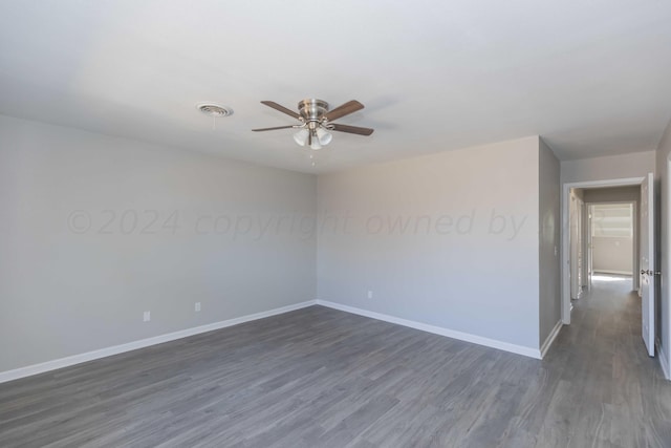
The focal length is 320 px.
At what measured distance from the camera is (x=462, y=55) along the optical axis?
1954mm

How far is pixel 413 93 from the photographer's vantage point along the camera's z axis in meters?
2.51

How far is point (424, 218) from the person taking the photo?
4680 millimetres

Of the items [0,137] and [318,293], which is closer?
[0,137]

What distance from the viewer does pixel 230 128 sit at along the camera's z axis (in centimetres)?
340

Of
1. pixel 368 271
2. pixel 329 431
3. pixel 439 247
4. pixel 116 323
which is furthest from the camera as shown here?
pixel 368 271

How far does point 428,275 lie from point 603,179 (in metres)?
2.90

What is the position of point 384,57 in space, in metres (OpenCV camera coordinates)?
(0.30, -1.03, 1.98)

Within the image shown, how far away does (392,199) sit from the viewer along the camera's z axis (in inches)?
199

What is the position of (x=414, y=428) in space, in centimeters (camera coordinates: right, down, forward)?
(59, 153, 240)

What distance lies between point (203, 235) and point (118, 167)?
134 cm

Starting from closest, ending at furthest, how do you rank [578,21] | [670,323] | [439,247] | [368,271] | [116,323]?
[578,21] → [670,323] → [116,323] → [439,247] → [368,271]

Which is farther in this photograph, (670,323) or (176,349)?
(176,349)

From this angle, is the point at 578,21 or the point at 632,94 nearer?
the point at 578,21

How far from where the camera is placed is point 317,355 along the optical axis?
147 inches

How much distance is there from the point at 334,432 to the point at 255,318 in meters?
3.08

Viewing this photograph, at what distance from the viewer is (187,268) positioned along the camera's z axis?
4395mm

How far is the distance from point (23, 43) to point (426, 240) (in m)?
4.39

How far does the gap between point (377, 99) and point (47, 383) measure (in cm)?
400

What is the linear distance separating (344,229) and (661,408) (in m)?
4.26

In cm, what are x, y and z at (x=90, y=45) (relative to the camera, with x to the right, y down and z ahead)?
(-144, -105, 189)

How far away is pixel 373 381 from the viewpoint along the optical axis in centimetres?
312

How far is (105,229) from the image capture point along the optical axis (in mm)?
3701
